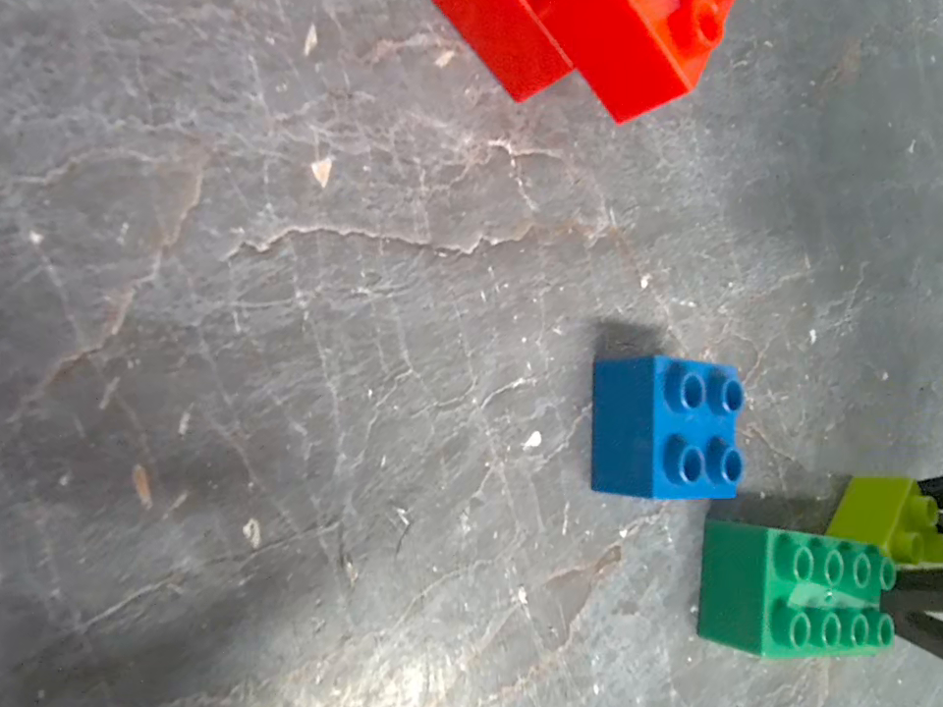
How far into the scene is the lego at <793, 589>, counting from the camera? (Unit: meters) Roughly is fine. Approximately 0.18 meters.
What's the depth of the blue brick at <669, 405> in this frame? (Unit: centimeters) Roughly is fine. I'd estimate 16 centimeters.
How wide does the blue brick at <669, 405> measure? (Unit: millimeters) It's about 36 millimeters across.
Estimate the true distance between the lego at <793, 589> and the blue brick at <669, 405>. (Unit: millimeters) Close to 69 millimeters.
